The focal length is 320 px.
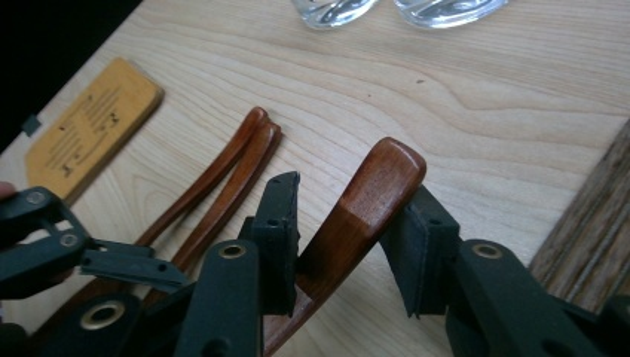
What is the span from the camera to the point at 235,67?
0.759ft

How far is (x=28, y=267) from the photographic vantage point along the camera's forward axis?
0.370 ft

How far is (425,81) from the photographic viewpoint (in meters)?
0.148

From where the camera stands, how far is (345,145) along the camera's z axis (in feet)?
0.498

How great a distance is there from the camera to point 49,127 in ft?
1.082

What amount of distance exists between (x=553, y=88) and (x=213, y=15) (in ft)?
0.905

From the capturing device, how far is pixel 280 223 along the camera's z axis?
0.071m

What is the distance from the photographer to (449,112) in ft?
0.441

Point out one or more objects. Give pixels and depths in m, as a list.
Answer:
- spoon [372, 201]: 0.079 m

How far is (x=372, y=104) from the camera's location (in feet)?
0.511

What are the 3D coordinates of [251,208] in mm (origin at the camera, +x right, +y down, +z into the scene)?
(-31, 15, 159)

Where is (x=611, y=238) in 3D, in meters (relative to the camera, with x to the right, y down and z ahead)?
(0.082, 0.017, 0.088)

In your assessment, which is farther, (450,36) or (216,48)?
(216,48)

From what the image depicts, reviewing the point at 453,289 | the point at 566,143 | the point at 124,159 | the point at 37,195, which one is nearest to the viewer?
the point at 453,289

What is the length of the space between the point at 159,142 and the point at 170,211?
8.1cm

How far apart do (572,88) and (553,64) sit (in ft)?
0.045

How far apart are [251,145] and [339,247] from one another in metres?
0.103

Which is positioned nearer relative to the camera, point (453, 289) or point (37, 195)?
point (453, 289)
